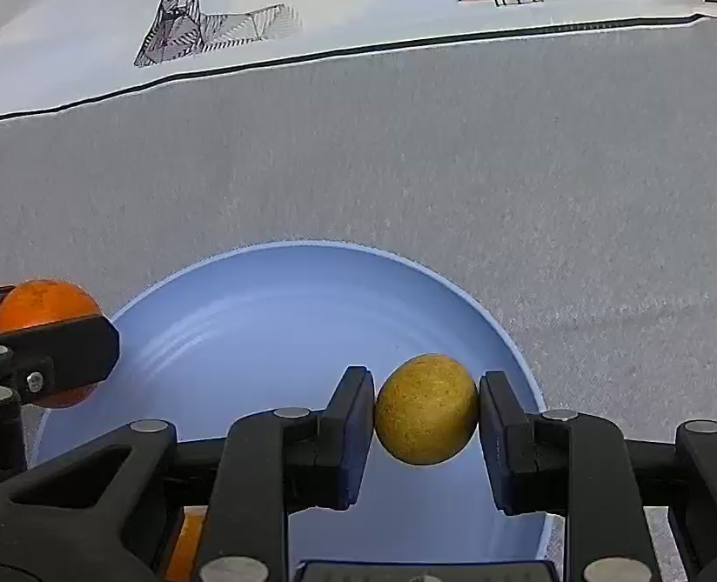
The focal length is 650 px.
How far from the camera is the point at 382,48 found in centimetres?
39.1

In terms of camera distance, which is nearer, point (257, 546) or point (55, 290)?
point (257, 546)

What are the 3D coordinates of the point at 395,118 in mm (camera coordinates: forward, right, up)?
(351, 20, 95)

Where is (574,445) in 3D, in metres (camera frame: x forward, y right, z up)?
(0.090, 0.031, -0.023)

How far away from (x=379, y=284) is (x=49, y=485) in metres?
0.201

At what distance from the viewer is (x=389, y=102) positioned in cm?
36.0

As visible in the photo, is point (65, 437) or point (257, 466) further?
point (65, 437)

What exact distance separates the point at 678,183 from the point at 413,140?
0.140m

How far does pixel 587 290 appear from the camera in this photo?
269 millimetres

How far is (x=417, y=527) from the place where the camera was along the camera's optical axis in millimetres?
223

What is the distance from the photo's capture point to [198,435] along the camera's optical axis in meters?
0.259

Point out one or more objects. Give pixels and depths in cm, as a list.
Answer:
- blue plate (225, 311): 28.6 cm
- small yellow fruit (427, 409): 13.3 cm

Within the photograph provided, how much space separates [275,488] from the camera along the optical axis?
8.0cm

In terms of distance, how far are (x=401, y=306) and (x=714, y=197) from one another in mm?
164

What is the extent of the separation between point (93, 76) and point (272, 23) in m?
0.140

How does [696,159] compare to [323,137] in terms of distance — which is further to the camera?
[323,137]

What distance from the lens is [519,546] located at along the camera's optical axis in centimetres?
19.8

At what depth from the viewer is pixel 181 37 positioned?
446mm
